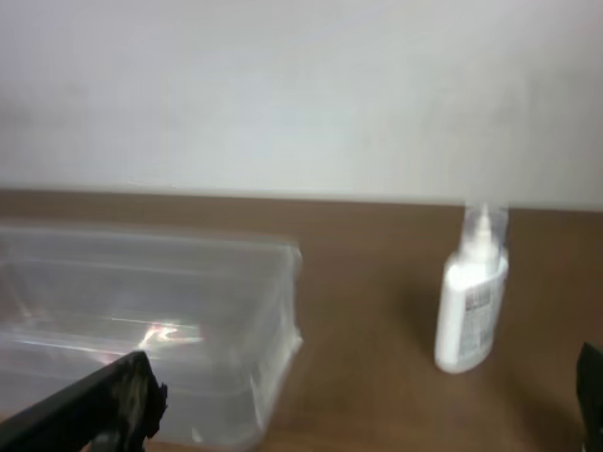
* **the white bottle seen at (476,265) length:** 5.4 inches.
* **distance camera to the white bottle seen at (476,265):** 11.7 inches.
